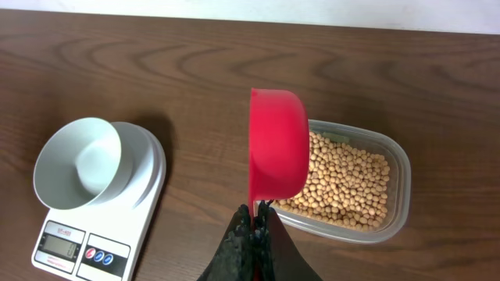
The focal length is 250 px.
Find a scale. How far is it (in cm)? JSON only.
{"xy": [91, 237], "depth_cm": 33.8}
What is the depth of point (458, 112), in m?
0.34
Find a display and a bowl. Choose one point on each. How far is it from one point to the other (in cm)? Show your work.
Display: pixel (58, 246), depth: about 34.4 cm
Bowl: pixel (83, 161), depth: about 36.1 cm
Offset in the image plane: about 11.8 cm
Depth offset = 36.1 - 34.4 = 1.7 cm
Total distance = sqrt(offset in the image plane^2 + depth offset^2) = sqrt(11.8^2 + 1.7^2) = 11.9 cm
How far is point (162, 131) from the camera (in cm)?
40.5
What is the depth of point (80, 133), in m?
0.35
